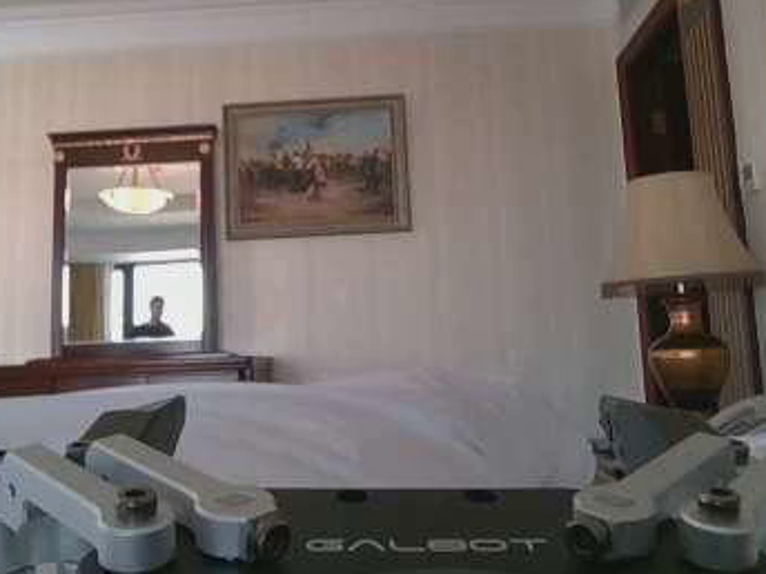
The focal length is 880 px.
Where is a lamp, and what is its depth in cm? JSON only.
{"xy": [678, 245], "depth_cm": 226.7}
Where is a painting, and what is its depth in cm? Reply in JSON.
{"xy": [315, 167], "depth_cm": 378.6}
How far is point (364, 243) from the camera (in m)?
3.73
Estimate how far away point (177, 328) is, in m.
3.68
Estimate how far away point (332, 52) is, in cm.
387.8
